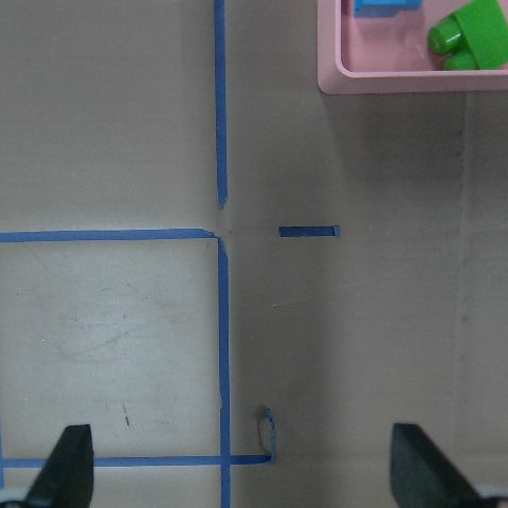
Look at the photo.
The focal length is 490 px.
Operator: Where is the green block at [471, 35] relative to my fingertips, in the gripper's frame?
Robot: Right: 8.7 inches, then up: 8.7 inches, then forward: 12.0 inches
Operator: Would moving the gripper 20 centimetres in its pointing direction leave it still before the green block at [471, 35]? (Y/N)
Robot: Y
